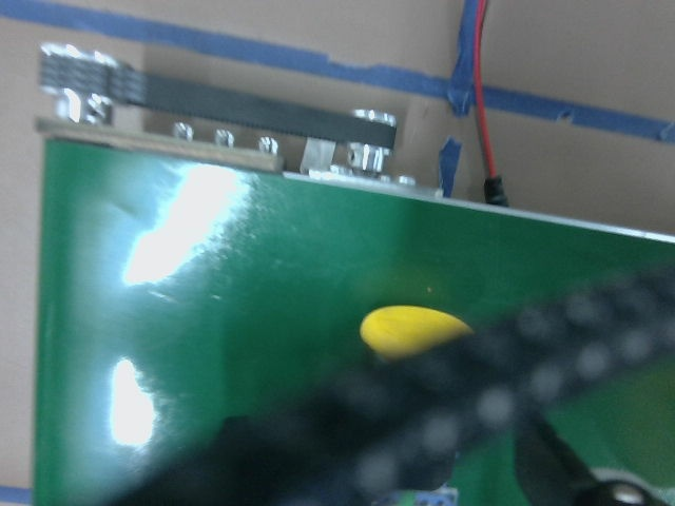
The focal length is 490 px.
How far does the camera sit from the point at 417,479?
0.10m

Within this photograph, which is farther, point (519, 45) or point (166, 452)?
point (519, 45)

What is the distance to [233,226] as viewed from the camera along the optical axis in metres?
0.17

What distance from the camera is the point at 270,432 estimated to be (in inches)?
4.19

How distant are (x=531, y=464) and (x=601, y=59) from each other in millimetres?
194

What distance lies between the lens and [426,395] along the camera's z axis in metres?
0.10

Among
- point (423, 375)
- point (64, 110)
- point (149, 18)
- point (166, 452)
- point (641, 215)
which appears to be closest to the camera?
point (423, 375)

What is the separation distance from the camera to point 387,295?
17.3cm

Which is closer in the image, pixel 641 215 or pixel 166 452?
pixel 166 452

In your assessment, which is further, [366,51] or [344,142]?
[366,51]

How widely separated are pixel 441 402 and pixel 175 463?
6.4 centimetres

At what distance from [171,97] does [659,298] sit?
0.15 meters

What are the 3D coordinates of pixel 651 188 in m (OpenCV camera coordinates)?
(0.156, -0.034, 0.245)

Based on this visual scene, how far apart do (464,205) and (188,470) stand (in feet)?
0.39

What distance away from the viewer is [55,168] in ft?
0.52

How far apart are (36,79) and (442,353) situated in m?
0.22

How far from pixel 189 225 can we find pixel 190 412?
0.226 feet

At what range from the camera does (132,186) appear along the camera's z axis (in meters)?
0.16

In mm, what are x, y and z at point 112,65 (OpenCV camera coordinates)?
(-73, -61, 157)

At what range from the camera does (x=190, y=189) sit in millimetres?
162

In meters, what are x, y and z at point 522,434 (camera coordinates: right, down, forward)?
(0.050, 0.050, 0.135)

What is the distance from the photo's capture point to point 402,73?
22.6 cm

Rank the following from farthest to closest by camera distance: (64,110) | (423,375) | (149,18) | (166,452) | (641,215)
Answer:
1. (641,215)
2. (149,18)
3. (166,452)
4. (64,110)
5. (423,375)
